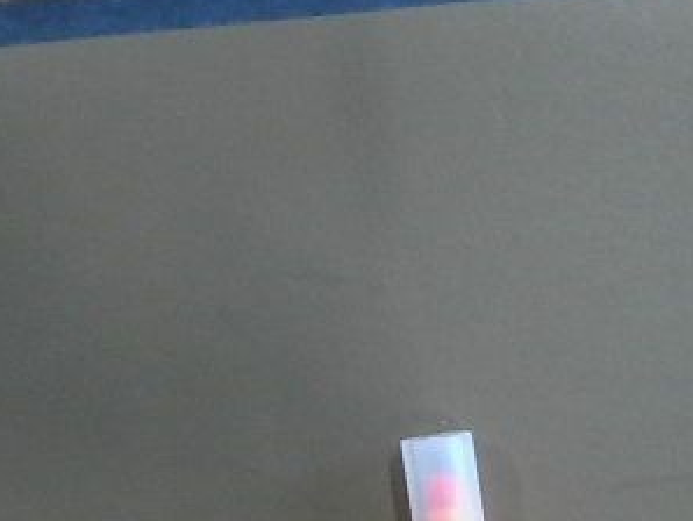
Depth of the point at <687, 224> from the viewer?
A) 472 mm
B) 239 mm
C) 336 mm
B
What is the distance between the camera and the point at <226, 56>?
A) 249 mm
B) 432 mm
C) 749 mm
A
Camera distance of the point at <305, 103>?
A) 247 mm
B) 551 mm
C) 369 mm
A
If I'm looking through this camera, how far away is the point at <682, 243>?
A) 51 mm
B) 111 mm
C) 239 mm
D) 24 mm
C
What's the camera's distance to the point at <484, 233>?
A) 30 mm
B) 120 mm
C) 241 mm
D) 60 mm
C
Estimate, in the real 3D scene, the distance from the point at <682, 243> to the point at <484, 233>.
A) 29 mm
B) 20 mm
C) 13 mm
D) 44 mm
D
